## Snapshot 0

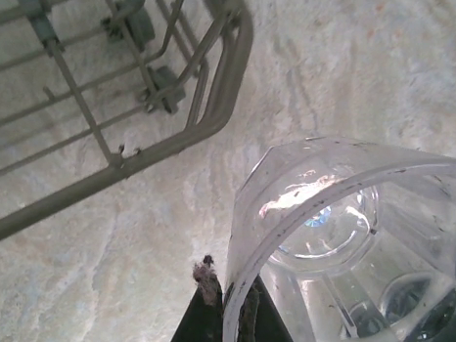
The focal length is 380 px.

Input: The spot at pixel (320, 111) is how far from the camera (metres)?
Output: Estimated at 0.313 metres.
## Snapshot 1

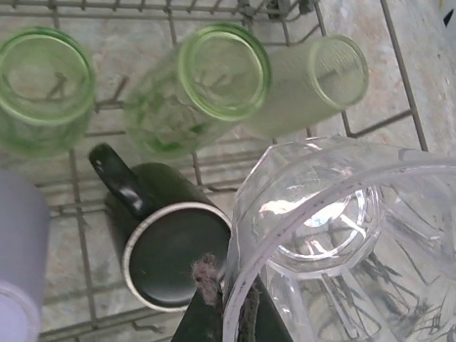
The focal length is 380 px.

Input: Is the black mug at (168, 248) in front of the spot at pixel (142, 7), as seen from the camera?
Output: yep
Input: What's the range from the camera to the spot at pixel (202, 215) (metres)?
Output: The camera is 0.253 metres from the spot at pixel (202, 215).
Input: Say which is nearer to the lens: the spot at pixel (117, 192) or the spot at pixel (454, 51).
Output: The spot at pixel (117, 192) is closer to the camera.
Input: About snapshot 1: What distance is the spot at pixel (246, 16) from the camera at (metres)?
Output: The camera is 0.424 metres from the spot at pixel (246, 16).
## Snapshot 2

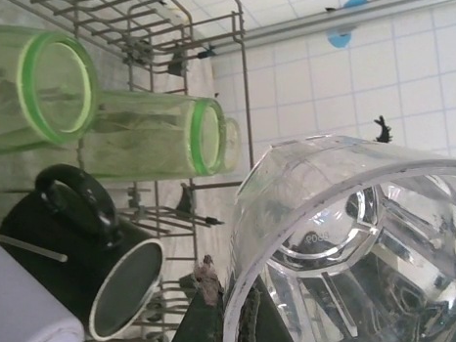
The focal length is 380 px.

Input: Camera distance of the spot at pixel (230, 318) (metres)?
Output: About 0.077 metres from the camera.
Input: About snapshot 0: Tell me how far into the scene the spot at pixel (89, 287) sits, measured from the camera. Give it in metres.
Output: That's 0.260 metres.
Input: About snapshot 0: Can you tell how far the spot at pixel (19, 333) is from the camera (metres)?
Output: It's roughly 0.247 metres from the lens.
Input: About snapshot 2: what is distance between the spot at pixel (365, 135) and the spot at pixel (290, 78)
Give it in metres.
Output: 0.201 metres
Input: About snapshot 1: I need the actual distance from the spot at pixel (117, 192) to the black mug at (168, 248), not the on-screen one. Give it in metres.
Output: About 0.049 metres, straight-line.
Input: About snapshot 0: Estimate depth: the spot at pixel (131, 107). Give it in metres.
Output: Roughly 0.271 metres.
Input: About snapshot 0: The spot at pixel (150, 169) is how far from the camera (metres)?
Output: 0.273 metres from the camera.
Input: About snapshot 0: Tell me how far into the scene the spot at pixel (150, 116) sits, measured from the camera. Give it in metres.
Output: That's 0.275 metres.
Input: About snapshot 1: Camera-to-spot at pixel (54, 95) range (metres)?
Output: Estimated at 0.241 metres.
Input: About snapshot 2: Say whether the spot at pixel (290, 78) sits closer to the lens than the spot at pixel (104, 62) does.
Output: nope
